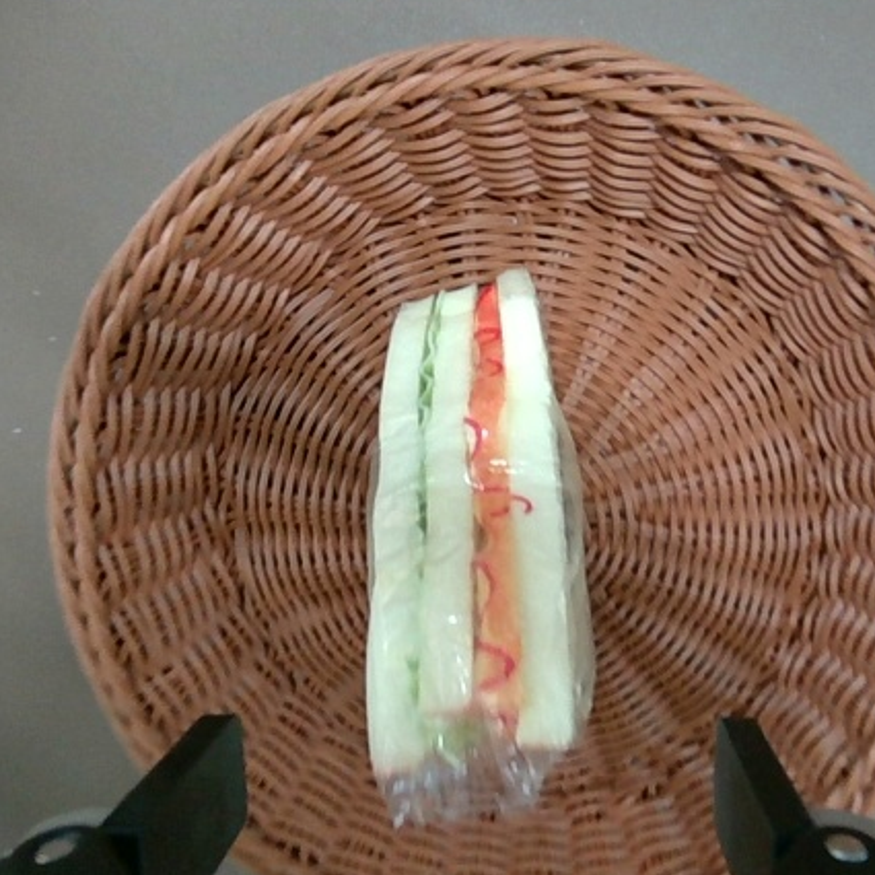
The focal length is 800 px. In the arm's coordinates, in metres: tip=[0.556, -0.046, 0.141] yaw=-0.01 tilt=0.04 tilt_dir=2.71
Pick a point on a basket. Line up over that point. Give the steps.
Basket: pixel (766, 381)
Spot straight below the gripper: (494, 689)
Offset right in the image ≈ 0.085 m
Offset up in the image ≈ 0.065 m
Image right, in the arm's axes = (cos(yaw), sin(yaw)) = (cos(-0.01), sin(-0.01)) = (1.000, -0.010)
Image up, in the arm's axes = (-sin(yaw), cos(yaw)) = (0.010, 1.000)
Move = offset right * image right + offset up * image up = 0.085 * (1.000, -0.010) + 0.065 * (0.010, 1.000) = (0.086, 0.064) m
Goal = tip + move = (0.556, -0.046) + (0.086, 0.064) = (0.642, 0.018) m
Length of the move = sqrt(0.086^2 + 0.064^2) = 0.107 m
Lined up before the move (within 0.02 m)? 0.107 >= 0.02, so no
